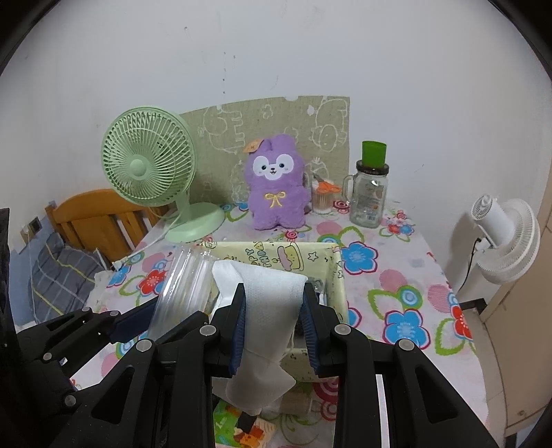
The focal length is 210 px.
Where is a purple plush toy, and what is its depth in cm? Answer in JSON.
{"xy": [278, 196], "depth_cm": 44.5}
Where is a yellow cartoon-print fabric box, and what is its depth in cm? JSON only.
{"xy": [317, 260], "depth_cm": 28.1}
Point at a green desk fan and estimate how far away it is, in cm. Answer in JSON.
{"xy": [148, 154], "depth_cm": 31.2}
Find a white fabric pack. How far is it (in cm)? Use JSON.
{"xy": [259, 382], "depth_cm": 10.4}
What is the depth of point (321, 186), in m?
0.46
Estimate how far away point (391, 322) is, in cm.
25.9
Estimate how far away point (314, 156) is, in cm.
51.0
